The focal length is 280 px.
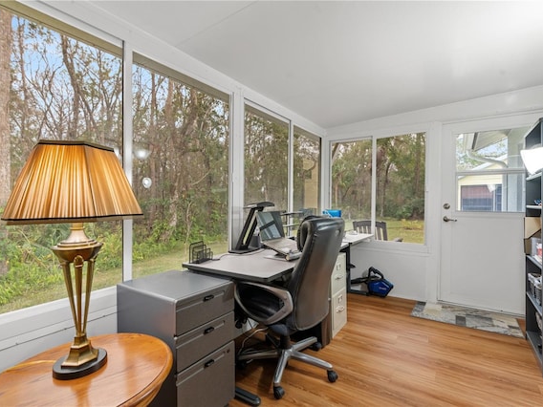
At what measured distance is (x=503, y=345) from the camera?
7.85 ft

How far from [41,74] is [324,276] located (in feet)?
6.32

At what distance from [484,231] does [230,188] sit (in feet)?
9.07

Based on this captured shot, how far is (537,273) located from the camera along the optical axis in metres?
2.48

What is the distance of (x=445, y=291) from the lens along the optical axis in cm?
332

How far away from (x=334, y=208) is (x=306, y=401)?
2.80 metres

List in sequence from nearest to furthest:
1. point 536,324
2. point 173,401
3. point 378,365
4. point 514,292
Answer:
point 173,401
point 378,365
point 536,324
point 514,292

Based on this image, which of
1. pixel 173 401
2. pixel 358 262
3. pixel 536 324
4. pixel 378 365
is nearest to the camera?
pixel 173 401

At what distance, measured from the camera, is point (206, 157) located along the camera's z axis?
234 centimetres

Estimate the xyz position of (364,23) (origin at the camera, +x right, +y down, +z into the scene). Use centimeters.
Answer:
(59, -114, 181)

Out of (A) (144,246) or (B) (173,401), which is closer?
(B) (173,401)

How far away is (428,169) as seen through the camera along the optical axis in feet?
11.1

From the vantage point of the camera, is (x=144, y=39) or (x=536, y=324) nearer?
(x=144, y=39)

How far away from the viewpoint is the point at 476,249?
315cm

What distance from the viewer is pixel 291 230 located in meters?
3.41

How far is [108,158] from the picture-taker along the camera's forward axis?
3.37 feet

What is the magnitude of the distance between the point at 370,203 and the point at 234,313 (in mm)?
2654

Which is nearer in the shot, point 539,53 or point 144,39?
point 144,39

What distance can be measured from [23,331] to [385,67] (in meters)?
2.89

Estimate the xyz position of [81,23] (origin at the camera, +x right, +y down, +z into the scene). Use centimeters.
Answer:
(-103, -98, 152)

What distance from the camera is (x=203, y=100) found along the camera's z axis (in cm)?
230

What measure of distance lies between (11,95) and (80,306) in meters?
1.06

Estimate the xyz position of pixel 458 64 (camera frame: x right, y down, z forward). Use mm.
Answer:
(1525, -1137, 2344)
